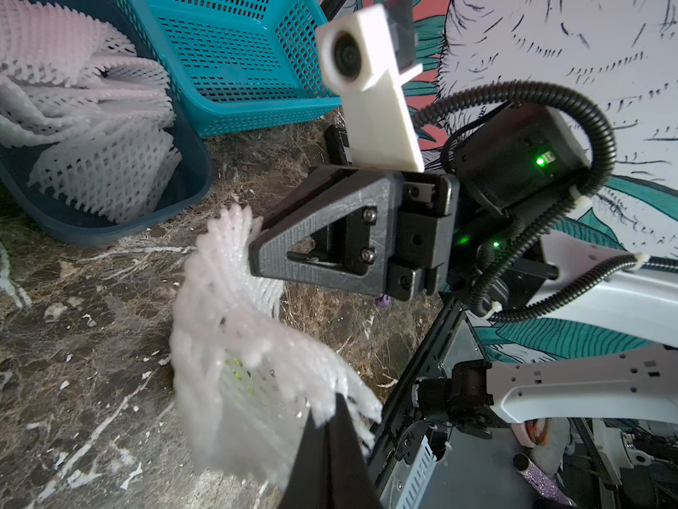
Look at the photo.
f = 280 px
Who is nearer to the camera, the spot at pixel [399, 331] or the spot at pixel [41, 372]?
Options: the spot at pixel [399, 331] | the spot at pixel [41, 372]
the spot at pixel [41, 372]
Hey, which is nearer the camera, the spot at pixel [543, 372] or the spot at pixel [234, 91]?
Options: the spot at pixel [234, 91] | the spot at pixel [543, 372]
the spot at pixel [543, 372]
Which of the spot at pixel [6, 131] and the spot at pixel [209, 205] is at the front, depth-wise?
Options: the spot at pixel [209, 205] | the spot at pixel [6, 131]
the spot at pixel [6, 131]
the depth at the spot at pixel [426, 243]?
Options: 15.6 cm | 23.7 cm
15.6 cm
